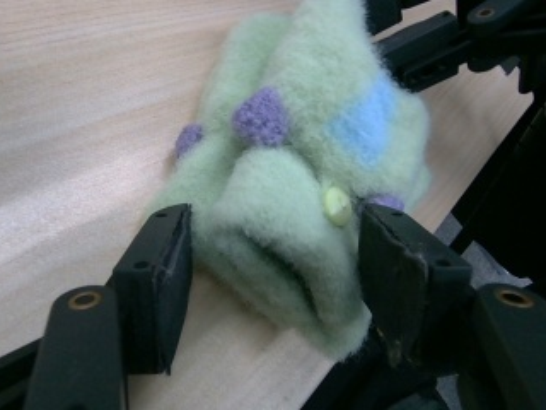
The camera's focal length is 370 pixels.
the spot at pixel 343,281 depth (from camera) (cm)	9.2
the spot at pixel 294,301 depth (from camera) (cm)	9.2
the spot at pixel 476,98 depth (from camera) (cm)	28.5
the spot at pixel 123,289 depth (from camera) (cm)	6.5
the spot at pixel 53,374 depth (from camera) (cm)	4.9
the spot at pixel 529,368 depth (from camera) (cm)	5.2
